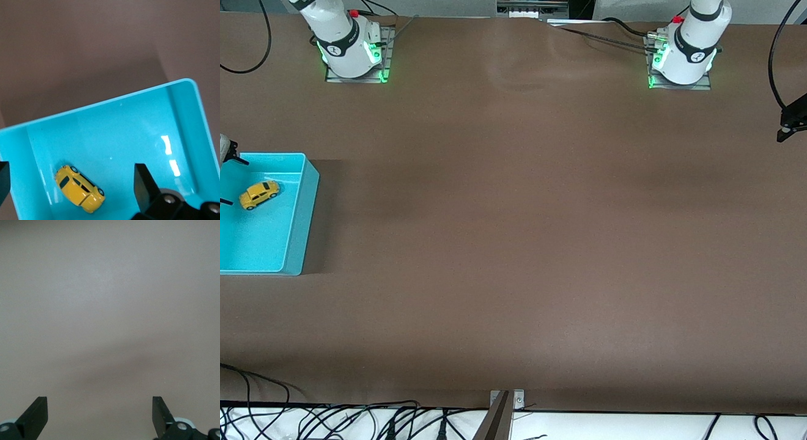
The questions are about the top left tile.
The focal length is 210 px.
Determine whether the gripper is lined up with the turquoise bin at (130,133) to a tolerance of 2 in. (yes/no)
No.
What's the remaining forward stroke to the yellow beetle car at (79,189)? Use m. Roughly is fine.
Approximately 0.22 m.
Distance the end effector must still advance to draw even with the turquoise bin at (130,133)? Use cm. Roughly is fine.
It's 25 cm.
